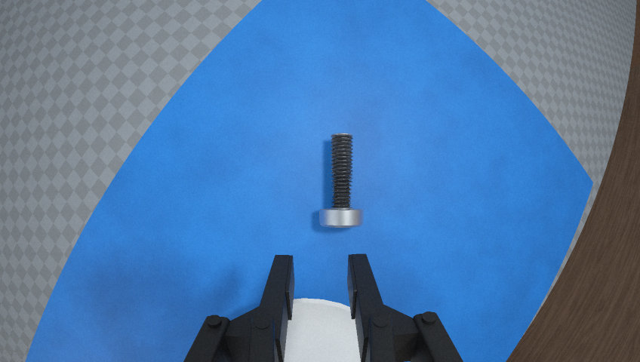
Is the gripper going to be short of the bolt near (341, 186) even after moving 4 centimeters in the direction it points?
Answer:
yes
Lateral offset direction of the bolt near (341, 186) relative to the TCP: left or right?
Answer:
Right.
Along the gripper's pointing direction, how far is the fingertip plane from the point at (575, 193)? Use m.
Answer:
Looks like 0.146 meters.
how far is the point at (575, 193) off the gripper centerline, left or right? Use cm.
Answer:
Close to 28.9 centimeters right.
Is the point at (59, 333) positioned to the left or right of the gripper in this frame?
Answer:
Should be left.
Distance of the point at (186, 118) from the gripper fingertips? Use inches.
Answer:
I'd put it at 6.3 inches.
